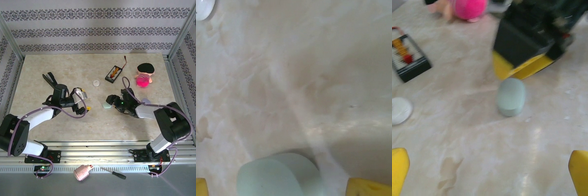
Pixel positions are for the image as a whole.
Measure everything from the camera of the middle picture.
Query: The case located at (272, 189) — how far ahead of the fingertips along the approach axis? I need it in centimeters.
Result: 0.9cm.
